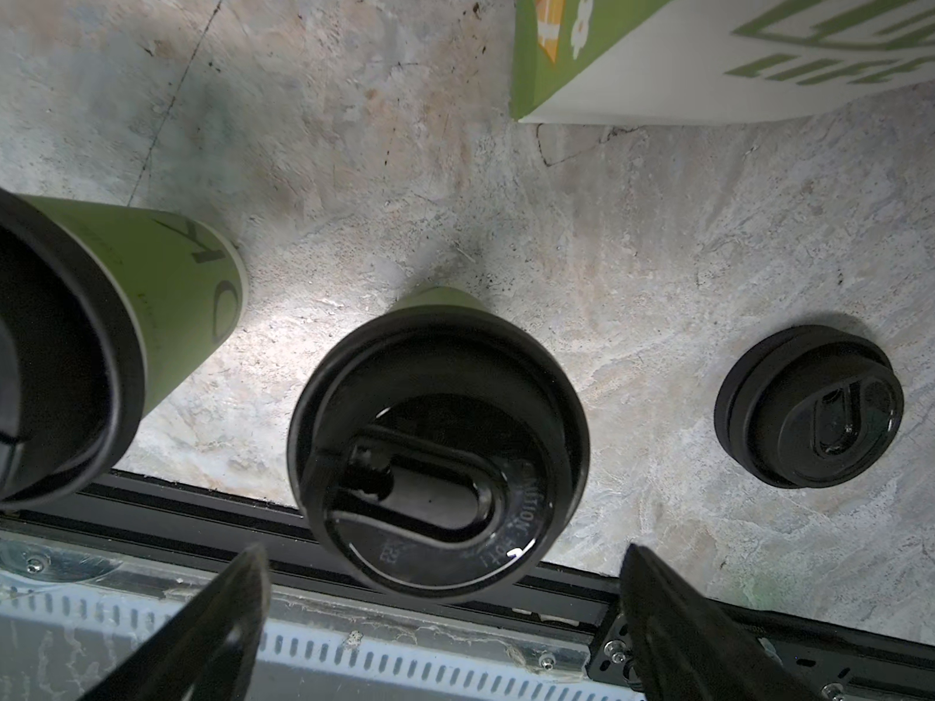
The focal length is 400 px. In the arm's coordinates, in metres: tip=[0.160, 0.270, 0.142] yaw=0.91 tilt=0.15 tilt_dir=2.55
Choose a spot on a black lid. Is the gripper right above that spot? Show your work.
Black lid: pixel (437, 439)
Going straight down, the gripper lands at: (440, 530)
Error right in the image ≈ -0.001 m
Error up in the image ≈ 0.026 m
Image right, in the arm's axes = (cos(yaw), sin(yaw)) = (cos(0.91), sin(0.91)) = (0.614, 0.790)
Image up, in the arm's axes = (-sin(yaw), cos(yaw)) = (-0.790, 0.614)
Move = error right × image right + error up × image up = -0.001 × (0.614, 0.790) + 0.026 × (-0.790, 0.614) = (-0.021, 0.015) m
Target = tip + move = (0.160, 0.270) + (-0.021, 0.015) = (0.139, 0.285) m
Distance to move = √((-0.021)² + 0.015²) = 0.026 m
Lined up (within 0.02 m)? 0.026 ≥ 0.02, so no
